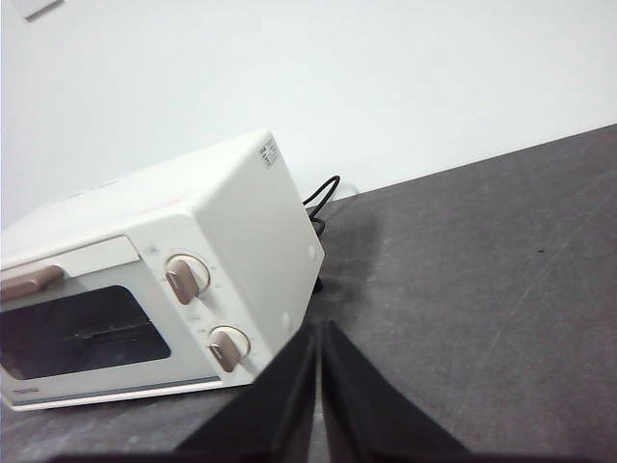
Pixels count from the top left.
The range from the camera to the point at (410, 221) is 608 mm.
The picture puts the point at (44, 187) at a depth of 872 mm.
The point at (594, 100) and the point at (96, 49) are 776 mm apart.
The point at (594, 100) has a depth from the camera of 631 mm.
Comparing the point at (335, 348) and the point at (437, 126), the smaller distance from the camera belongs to the point at (335, 348).
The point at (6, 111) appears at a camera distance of 800 mm.
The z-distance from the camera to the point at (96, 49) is 719 mm.
